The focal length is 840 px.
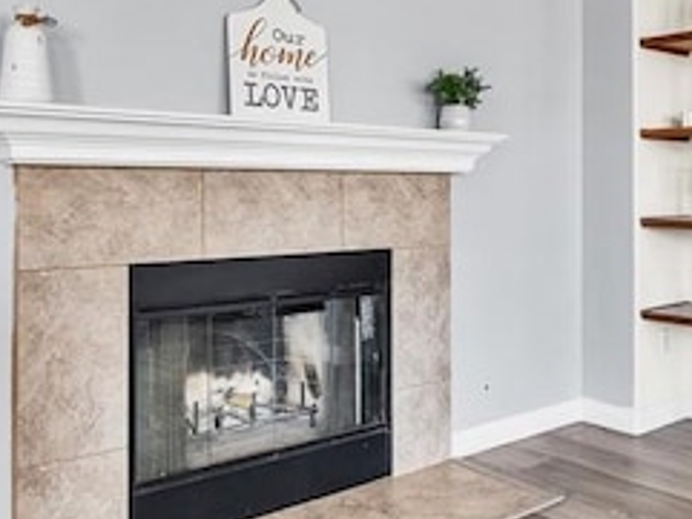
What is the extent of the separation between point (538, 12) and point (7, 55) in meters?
2.11

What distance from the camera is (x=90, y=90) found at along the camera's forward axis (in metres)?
2.28

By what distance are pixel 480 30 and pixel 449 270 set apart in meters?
0.94

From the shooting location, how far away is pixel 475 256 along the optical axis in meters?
3.19

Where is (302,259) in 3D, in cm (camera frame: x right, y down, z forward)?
(-13, -1, 271)

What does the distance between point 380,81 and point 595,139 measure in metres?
1.12

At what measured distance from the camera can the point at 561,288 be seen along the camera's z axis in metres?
3.51

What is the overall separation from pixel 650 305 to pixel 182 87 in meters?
2.13

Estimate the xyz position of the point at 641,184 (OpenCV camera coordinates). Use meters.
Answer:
(1.24, -0.32, 3.38)

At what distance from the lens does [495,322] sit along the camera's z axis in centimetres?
328

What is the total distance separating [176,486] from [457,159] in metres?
1.43

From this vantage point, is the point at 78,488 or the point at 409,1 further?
the point at 409,1

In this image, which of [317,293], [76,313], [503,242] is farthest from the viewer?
[503,242]

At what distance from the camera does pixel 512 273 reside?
10.9 feet

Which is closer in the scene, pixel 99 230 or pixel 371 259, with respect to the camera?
pixel 99 230

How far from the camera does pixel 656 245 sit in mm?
3457

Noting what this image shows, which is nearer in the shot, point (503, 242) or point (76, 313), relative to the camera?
point (76, 313)

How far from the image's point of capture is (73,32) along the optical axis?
2238mm

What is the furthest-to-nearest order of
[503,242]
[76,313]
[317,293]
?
1. [503,242]
2. [317,293]
3. [76,313]

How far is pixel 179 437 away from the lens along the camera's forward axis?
2.53 m

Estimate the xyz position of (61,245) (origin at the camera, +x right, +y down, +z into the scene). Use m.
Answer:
(-0.72, -0.05, 2.24)

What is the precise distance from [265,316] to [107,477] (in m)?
0.65

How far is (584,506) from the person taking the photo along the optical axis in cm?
267
